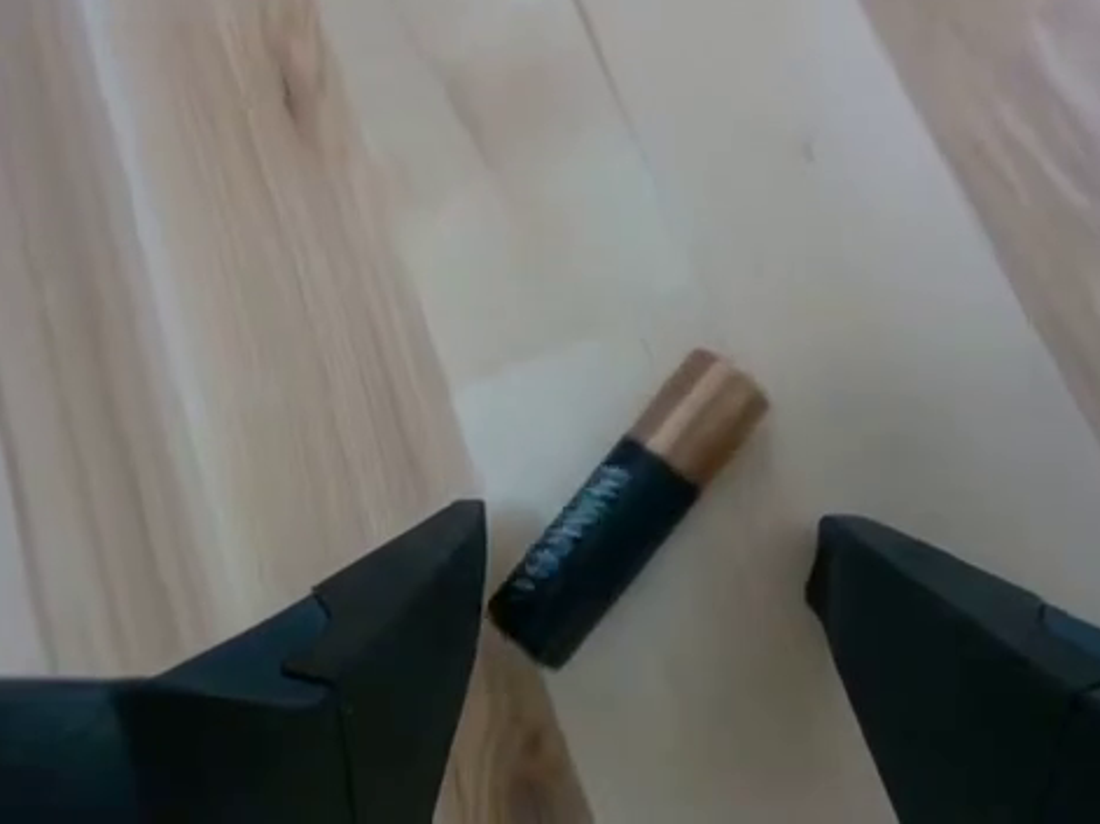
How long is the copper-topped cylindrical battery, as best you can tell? 4.7 centimetres
